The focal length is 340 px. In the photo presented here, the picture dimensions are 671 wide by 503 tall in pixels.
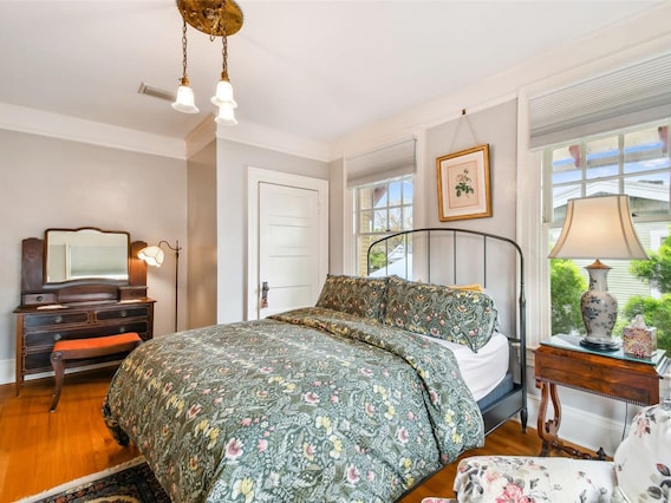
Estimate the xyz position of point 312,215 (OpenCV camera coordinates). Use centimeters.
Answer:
(-25, -41, 389)

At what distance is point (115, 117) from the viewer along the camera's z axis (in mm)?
3373

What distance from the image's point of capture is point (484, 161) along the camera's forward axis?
8.26 ft

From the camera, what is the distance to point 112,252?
3.59 meters

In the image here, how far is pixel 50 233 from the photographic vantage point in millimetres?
3333

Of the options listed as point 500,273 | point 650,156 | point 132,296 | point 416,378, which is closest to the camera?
point 416,378

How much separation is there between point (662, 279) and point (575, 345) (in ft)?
2.07

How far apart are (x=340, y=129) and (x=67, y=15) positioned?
2.25m

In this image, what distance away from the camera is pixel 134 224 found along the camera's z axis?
3779mm

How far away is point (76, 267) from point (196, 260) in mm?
1080

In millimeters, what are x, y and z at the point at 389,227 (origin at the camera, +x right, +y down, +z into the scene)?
(533, -239, 3357)

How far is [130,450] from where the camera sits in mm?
2085

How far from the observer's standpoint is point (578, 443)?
80.2 inches

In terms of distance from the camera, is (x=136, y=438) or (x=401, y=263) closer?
(x=136, y=438)

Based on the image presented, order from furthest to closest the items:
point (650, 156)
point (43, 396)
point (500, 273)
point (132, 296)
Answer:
point (132, 296) > point (43, 396) > point (500, 273) > point (650, 156)

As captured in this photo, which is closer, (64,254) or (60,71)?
(60,71)

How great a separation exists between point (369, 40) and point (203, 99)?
1559 mm

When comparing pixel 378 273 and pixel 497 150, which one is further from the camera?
pixel 378 273

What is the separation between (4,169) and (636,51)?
15.9 feet

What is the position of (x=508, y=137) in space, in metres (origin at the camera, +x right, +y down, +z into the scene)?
(1.24, -0.81, 2.42)

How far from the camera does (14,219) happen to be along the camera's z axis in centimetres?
324

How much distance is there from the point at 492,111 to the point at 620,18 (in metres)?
0.82

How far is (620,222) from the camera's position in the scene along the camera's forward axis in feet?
5.12
